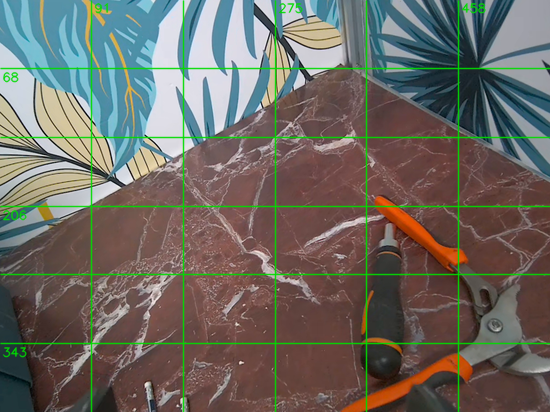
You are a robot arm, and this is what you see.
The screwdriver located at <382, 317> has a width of 3.0 cm.
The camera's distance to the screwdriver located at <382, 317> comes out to 26.5 cm.
